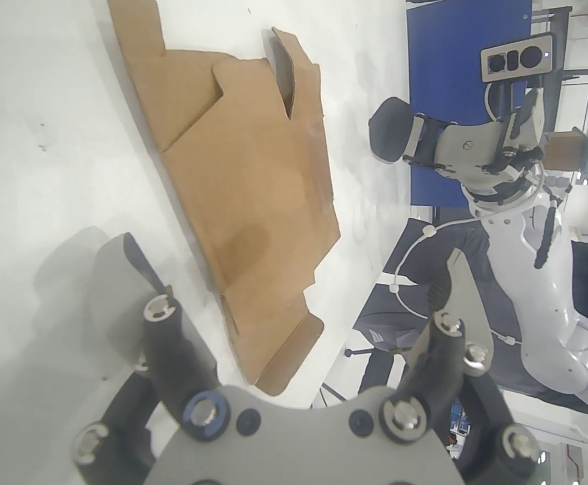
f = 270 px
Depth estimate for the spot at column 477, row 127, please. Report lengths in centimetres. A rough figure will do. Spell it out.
twenty-two centimetres
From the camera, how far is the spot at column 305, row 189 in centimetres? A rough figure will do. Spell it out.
twenty-one centimetres
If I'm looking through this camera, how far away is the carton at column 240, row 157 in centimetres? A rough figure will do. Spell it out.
fifteen centimetres
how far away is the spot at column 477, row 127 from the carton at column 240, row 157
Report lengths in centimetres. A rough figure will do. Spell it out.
twenty-one centimetres
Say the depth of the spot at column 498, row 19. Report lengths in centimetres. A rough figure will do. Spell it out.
thirty-nine centimetres
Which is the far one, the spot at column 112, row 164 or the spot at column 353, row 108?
the spot at column 353, row 108
